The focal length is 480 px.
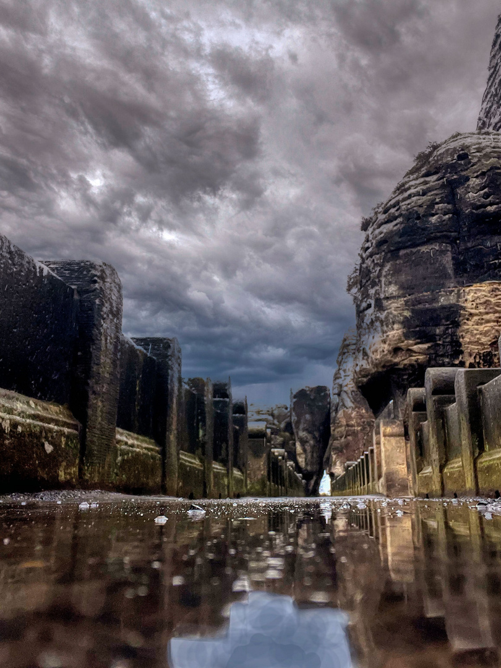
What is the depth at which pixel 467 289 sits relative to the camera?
14.6 meters

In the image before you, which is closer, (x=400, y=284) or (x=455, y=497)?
(x=455, y=497)

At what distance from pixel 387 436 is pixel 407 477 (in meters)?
1.14

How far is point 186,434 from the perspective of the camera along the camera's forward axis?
1308 centimetres

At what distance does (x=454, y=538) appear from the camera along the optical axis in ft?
4.59

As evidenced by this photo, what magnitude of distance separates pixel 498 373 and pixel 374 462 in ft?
31.9

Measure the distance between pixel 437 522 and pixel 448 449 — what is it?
6.25 m

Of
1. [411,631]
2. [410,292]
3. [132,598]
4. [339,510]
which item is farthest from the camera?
[410,292]

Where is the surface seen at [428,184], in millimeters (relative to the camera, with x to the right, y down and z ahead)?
(6182, -5193, 16688)

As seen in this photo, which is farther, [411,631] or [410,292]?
[410,292]

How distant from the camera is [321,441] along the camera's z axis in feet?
128

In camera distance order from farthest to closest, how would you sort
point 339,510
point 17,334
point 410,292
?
1. point 410,292
2. point 17,334
3. point 339,510

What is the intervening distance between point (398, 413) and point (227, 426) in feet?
19.1

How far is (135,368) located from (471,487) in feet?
20.3

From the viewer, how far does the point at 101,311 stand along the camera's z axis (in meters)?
7.25

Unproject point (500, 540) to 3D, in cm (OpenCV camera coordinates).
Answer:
(68, 56, 130)

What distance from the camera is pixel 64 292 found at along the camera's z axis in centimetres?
685

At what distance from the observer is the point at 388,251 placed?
16.7 m

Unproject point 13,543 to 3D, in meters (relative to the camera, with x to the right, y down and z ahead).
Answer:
(-0.67, 0.59, 1.35)

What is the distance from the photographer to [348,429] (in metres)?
31.5

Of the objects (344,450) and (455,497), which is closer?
(455,497)

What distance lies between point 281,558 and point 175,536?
0.63 m

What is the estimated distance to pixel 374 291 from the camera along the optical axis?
16.9 meters
